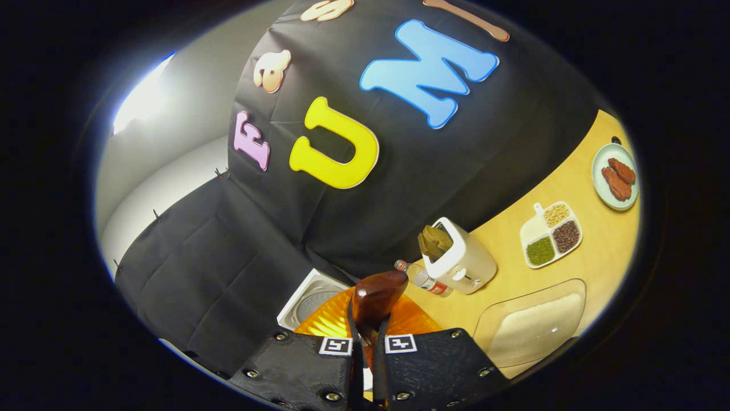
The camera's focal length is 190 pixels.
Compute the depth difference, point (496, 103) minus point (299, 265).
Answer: -46.2 cm
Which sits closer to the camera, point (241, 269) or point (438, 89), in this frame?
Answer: Point (438, 89)
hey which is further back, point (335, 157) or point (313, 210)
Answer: Point (313, 210)
